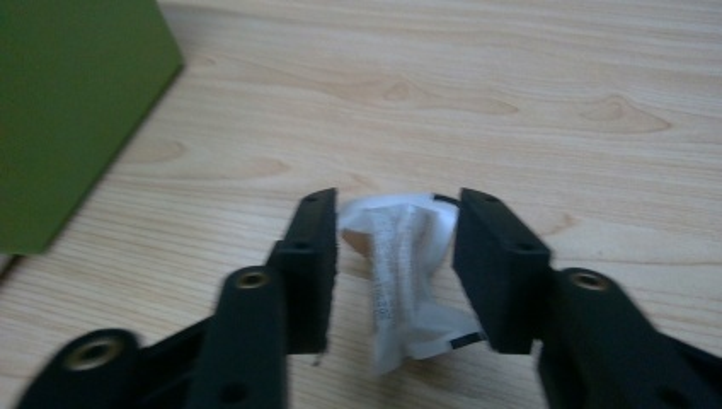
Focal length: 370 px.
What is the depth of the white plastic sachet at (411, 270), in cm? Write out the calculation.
Real size ≈ 5.0 cm
Opposite edges: (393, 196), (432, 355)
Apparent size = sqrt((432 - 393)^2 + (355 - 196)^2) = 164 px
Depth = focal length * real size / apparent size = 370 * 5.0 / 164 = 11.3 cm
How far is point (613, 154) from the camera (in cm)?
15.9
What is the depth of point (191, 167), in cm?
16.4
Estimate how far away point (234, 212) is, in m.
0.15
